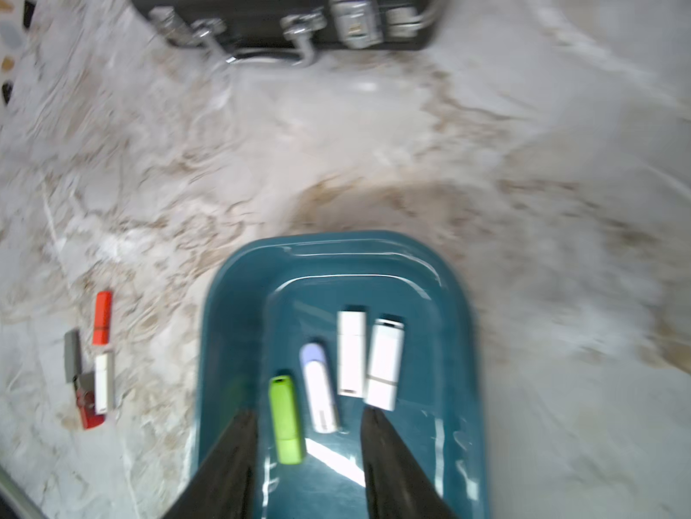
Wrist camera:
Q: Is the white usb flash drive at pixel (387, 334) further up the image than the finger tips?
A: Yes.
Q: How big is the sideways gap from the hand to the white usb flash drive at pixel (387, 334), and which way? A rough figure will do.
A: Looks like 5cm to the right.
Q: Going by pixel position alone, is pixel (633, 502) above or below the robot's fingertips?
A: Pixel (633, 502) appears below the robot's fingertips in the picture.
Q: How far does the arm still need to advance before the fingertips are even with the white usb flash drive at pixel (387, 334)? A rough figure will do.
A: About 10cm.
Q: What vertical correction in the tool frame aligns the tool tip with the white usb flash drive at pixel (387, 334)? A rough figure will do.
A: It's 5cm down.
